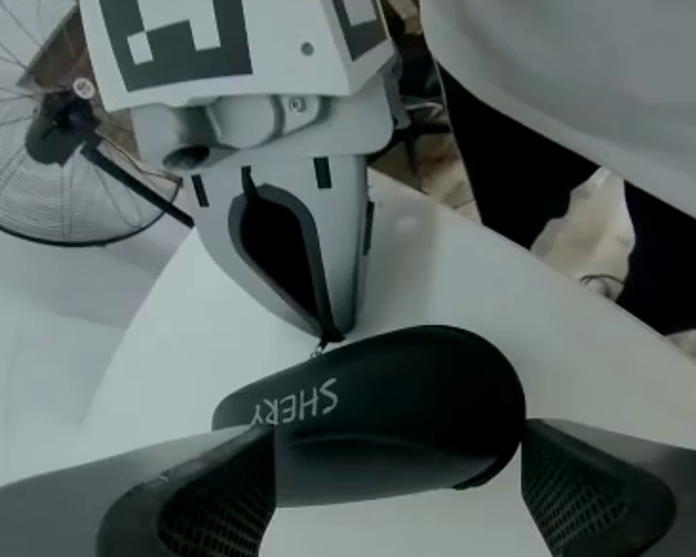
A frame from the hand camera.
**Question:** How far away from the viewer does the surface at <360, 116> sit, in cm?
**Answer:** 9.1 cm.

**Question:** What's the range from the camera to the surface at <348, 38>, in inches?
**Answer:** 2.3 in.

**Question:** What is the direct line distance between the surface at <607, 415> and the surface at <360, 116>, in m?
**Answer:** 0.160 m.

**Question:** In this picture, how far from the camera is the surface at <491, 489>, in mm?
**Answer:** 104 mm.

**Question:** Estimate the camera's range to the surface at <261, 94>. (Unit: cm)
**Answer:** 8.2 cm.

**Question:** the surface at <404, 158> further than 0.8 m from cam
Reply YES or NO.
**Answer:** YES.

